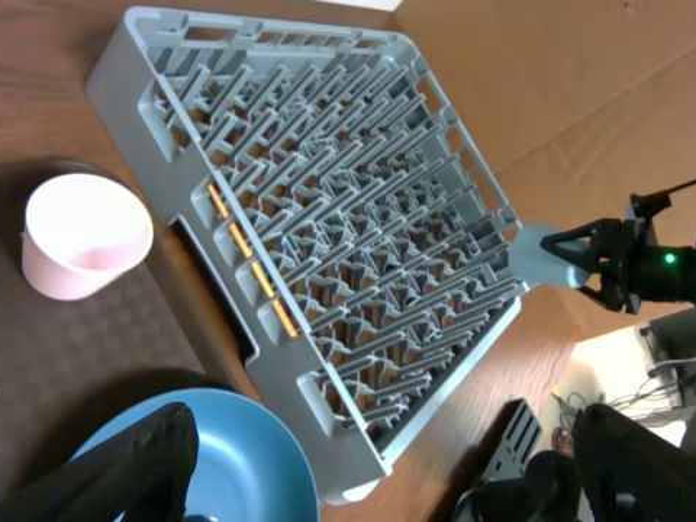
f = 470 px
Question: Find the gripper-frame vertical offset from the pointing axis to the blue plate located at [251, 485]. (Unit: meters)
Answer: 0.278 down

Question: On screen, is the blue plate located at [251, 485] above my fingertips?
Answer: no

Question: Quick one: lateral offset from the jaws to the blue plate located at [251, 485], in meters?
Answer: 0.118 to the left

